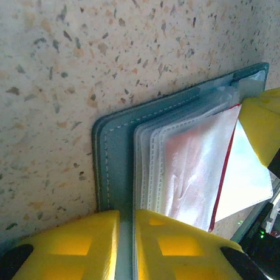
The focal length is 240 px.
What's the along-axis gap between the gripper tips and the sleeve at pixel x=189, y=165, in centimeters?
about 1.5 centimeters
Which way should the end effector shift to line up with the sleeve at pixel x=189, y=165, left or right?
right
